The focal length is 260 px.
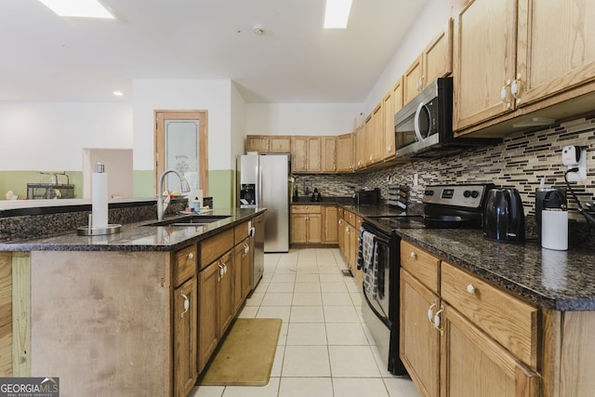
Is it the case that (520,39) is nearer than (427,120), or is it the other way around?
(520,39)

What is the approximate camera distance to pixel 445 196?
1.96 metres

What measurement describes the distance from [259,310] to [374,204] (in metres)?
2.46

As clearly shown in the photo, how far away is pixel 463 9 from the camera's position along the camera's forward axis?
1471 millimetres

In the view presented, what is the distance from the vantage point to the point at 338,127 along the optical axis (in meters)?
5.27

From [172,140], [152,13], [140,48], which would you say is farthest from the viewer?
[172,140]

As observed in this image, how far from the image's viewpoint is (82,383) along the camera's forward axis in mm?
1127

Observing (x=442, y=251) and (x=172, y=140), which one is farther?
(x=172, y=140)

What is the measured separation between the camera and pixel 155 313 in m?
1.13

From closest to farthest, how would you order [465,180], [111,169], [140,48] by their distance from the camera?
[465,180] → [140,48] → [111,169]

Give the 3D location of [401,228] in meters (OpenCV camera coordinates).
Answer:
(0.65, 0.19, 1.66)

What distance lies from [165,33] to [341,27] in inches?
78.1

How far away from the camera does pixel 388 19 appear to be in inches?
107

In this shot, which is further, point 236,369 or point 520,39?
point 236,369

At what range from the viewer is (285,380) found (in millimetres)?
1551

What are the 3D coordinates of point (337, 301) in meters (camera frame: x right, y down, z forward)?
(0.40, 1.02, 2.62)

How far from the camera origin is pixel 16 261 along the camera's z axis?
3.71 feet

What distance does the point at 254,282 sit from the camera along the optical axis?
2762 millimetres

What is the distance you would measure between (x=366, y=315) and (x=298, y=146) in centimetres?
366

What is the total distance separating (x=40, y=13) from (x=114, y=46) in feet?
2.23

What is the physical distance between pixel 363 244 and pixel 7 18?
13.7ft

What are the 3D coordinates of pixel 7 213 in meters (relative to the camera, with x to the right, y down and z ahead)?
(-1.29, 0.07, 1.18)

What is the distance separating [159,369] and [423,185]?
2630mm
